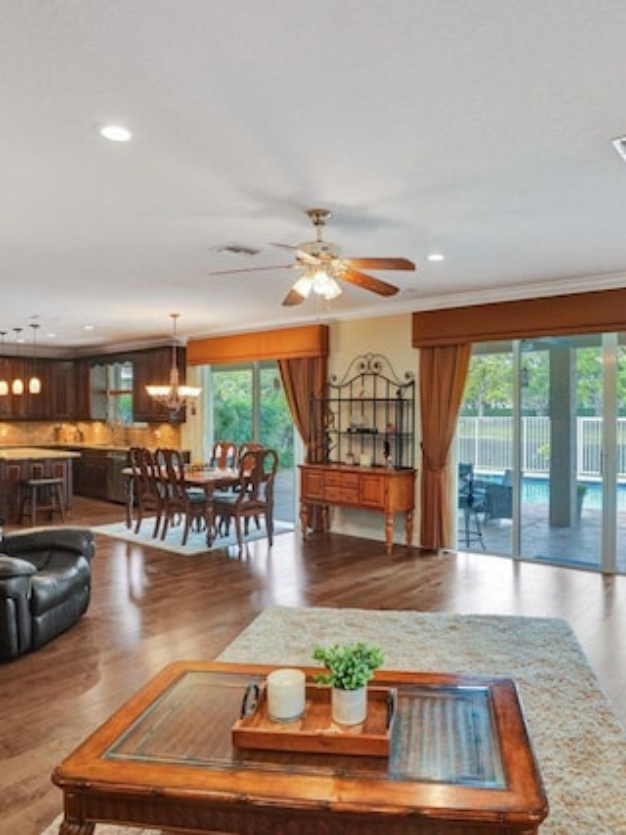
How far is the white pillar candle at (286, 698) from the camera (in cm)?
192.5
